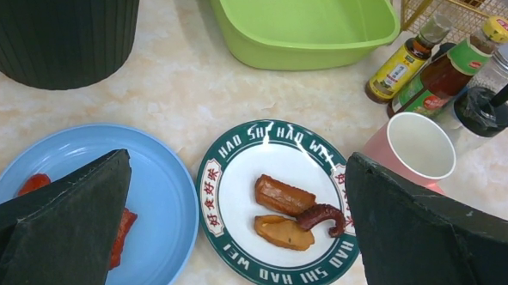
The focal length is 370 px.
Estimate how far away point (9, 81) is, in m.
0.44
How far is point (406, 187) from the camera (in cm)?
10.3
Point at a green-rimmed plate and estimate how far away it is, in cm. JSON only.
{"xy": [272, 148], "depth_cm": 46.6}
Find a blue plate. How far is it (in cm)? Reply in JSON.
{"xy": [160, 198], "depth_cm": 39.6}
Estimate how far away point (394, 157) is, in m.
0.39
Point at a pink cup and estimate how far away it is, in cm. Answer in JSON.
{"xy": [408, 147], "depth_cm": 44.1}
